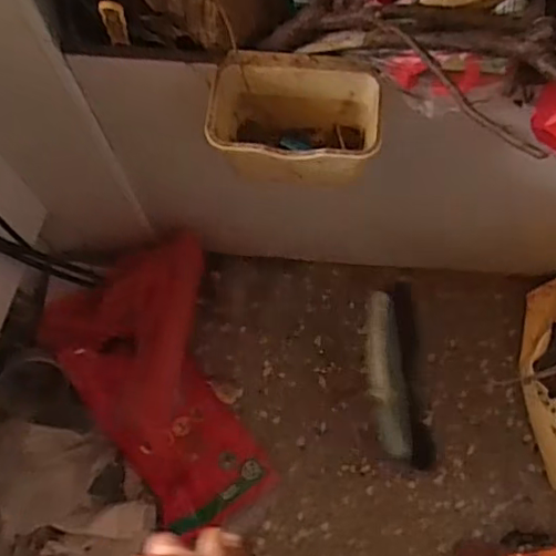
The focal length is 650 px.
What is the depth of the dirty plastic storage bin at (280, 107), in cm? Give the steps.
Opposite edges: (204, 118), (380, 118)
True size ≈ 22.2 cm
Size in the image = 380 − 204 = 176 px
Distance from the camera = focal length × true size ÷ size in the image = 650 × 22.2 ÷ 176 = 82.0 cm
